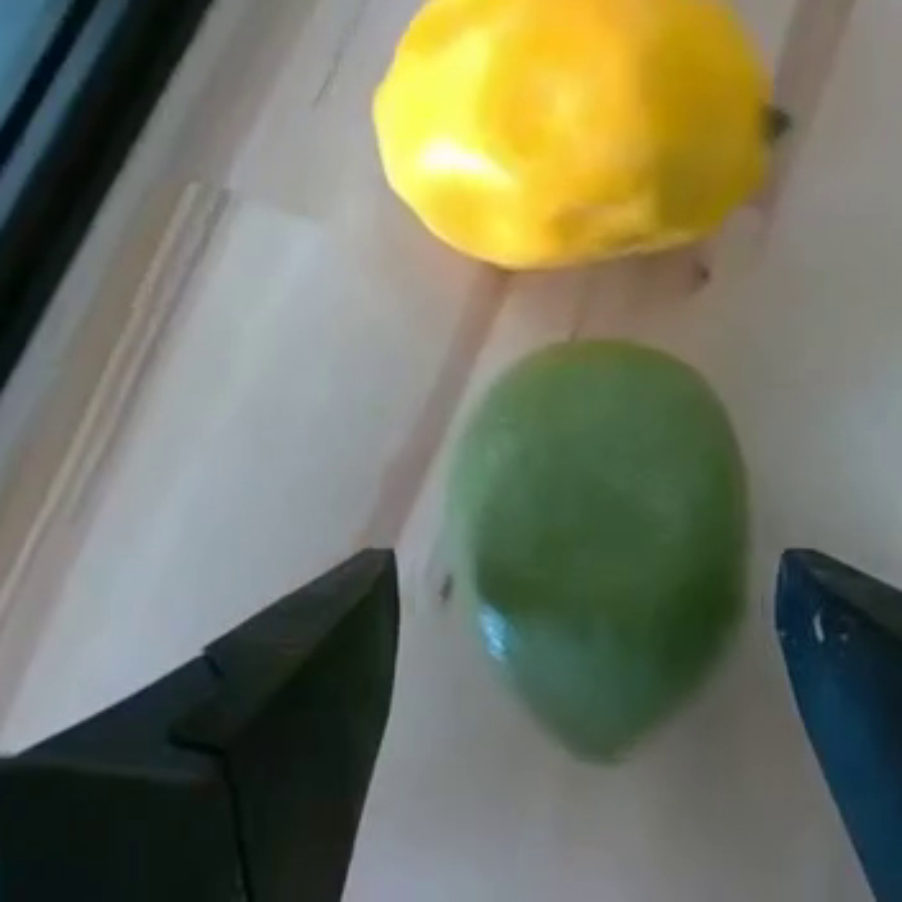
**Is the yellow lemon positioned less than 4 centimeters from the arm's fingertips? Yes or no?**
no

